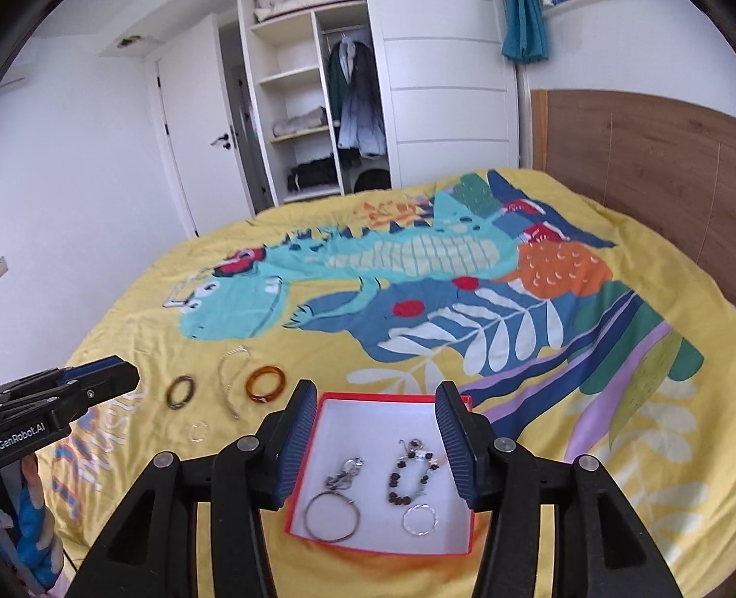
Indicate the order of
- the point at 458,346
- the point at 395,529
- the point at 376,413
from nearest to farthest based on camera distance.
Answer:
the point at 395,529 < the point at 376,413 < the point at 458,346

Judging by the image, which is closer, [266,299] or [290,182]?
[266,299]

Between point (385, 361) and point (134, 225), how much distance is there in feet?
7.283

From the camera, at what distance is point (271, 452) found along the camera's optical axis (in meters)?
0.077

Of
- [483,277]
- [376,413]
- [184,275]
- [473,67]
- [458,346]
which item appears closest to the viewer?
[376,413]

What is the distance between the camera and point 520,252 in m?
0.636

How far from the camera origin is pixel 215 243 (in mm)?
1120

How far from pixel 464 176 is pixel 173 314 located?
1.096 meters

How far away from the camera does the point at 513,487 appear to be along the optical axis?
2.29 inches

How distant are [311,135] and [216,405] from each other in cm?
179.8

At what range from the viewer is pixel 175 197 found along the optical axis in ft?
6.747

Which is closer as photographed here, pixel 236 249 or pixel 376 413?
pixel 376 413

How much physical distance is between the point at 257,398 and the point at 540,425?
1.407ft

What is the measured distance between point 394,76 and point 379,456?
1557 millimetres

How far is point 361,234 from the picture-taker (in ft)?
2.922

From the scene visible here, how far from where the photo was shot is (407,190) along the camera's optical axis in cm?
117.8

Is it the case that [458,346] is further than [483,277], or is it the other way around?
[483,277]

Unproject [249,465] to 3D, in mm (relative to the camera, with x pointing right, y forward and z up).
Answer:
(-34, 70, -47)

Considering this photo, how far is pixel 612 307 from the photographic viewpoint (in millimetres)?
365

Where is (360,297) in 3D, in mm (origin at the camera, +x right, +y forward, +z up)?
(-16, 622, 4)

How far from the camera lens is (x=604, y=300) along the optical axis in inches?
15.24

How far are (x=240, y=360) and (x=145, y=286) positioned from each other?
76.8 centimetres

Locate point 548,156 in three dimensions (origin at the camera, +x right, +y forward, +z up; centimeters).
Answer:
(81.3, 105.4, 66.2)
